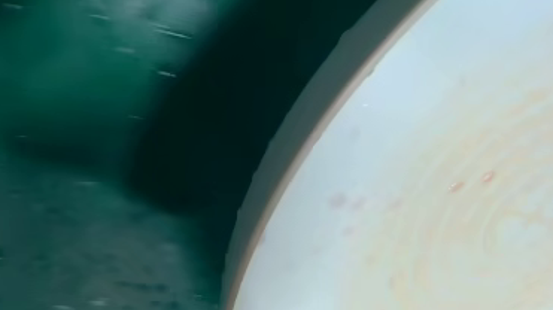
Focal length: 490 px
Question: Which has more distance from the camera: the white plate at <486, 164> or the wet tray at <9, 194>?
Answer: white plate

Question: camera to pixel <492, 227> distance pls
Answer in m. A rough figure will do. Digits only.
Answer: 0.13

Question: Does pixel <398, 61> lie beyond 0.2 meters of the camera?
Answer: no

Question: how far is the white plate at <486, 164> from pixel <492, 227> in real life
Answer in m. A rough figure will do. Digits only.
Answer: 0.02

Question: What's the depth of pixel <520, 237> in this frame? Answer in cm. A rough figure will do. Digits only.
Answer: 14

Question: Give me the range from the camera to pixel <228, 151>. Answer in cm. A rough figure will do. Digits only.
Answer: 10

